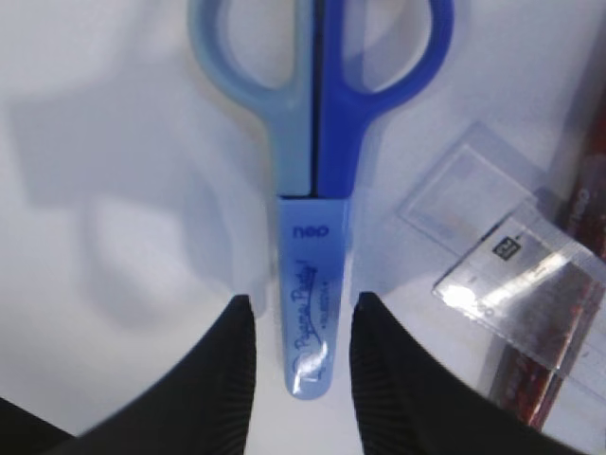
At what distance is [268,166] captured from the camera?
114 mm

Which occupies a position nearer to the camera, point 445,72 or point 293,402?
point 445,72

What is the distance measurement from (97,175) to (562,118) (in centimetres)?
11.2

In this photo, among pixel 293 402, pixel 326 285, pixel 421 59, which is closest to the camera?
pixel 421 59

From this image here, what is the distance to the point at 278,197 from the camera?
4.32 inches

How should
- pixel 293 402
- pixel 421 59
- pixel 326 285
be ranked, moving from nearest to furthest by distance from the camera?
pixel 421 59, pixel 326 285, pixel 293 402

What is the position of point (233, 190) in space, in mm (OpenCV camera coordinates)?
(-18, -5, 117)

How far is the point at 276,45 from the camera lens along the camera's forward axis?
10.1cm

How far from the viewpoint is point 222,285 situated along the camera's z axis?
0.426 ft

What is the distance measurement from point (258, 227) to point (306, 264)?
16mm

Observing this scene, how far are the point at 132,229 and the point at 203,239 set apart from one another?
1.8cm

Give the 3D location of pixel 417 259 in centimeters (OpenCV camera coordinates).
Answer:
(3.0, 1.3, 12.6)

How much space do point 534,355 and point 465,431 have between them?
0.071 meters

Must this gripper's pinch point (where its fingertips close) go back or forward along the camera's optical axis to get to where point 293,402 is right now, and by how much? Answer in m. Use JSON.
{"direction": "forward", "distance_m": 0.030}

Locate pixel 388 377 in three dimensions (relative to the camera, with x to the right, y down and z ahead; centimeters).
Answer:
(1.4, 2.9, 8.1)

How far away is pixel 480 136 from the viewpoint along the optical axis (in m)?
0.111

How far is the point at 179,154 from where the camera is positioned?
11.3cm

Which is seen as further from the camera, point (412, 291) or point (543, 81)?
point (412, 291)

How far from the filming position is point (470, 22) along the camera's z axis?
0.099 meters

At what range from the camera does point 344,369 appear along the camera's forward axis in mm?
144

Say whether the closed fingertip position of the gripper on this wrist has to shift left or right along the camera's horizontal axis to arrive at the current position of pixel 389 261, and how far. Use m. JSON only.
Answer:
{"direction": "right", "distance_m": 0.024}

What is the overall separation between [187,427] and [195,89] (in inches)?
2.79

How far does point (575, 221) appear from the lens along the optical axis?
11.2 cm

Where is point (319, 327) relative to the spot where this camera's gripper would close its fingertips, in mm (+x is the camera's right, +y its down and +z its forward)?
(5, 6, 6)

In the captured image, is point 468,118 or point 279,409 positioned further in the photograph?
point 279,409

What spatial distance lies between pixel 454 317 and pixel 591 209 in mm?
47

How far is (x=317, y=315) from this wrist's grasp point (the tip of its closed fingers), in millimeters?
6
